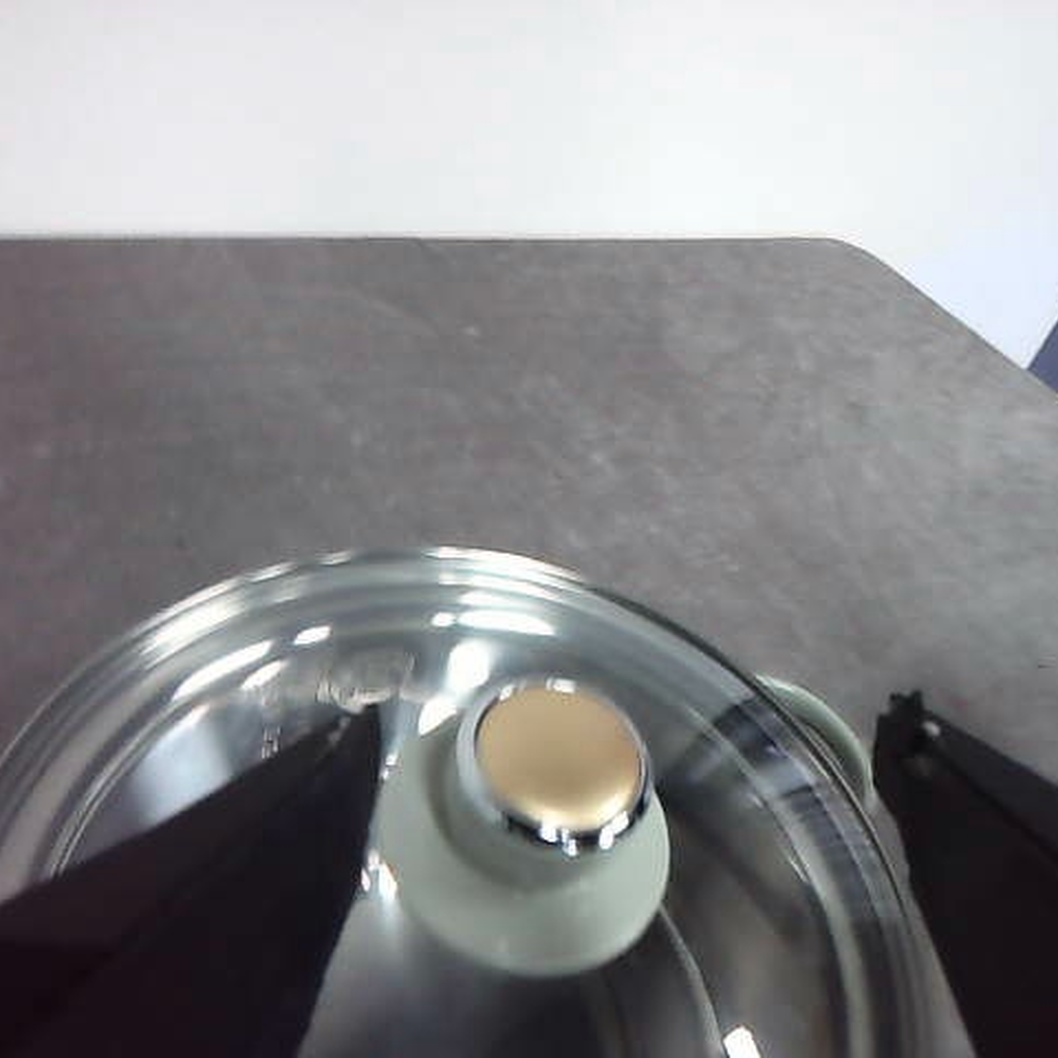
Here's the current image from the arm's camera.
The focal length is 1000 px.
[INFO] the knob near (558, 765) to the lid near (241, 708) dist (cm): 13
[INFO] the knob width estimate (cm): 4
[INFO] far object the lid vs the knob: lid
